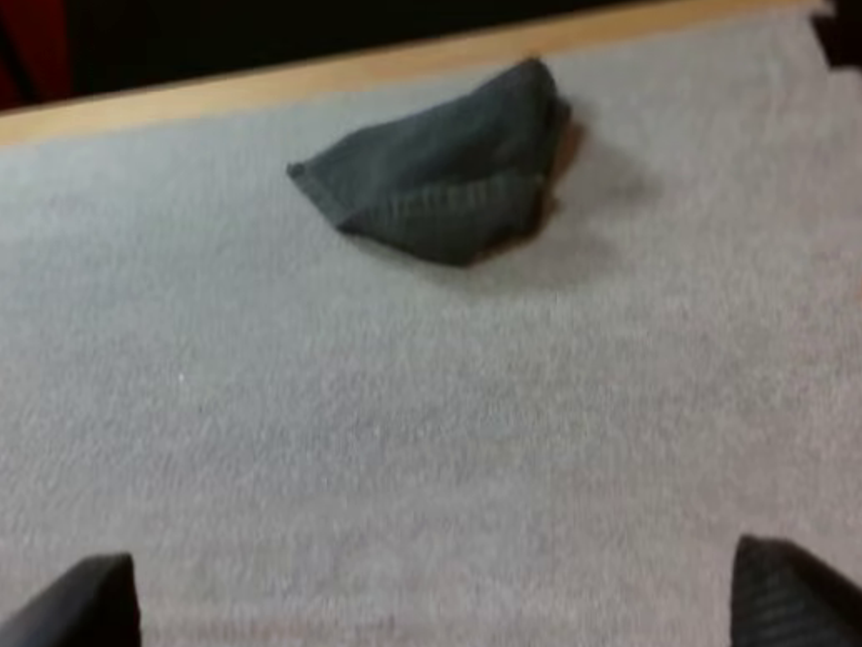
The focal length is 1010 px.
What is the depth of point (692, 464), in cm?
43.8
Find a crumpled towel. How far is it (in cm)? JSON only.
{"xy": [444, 179], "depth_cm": 60.1}
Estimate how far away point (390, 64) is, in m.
0.768
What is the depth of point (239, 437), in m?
0.529
